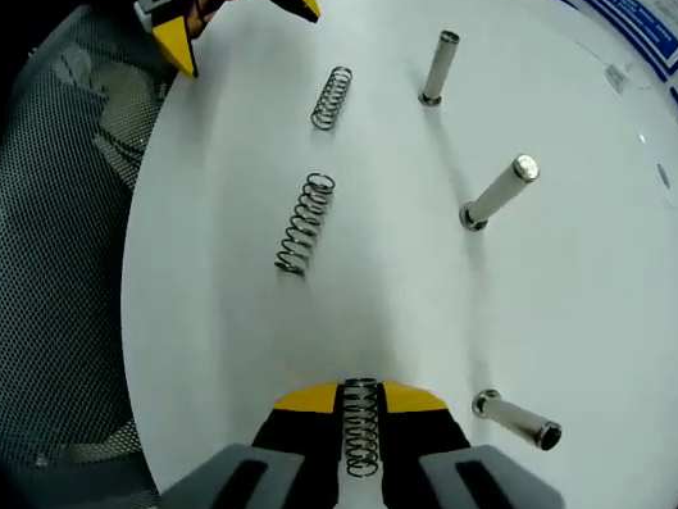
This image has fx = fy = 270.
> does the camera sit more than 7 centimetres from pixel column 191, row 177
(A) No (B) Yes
(B)
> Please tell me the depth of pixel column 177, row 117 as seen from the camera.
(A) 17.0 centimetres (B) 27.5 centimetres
(A)
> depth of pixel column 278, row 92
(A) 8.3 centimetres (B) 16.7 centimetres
(B)
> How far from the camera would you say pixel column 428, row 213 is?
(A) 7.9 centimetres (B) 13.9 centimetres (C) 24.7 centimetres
(B)
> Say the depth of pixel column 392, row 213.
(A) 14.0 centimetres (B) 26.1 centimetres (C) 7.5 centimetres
(A)
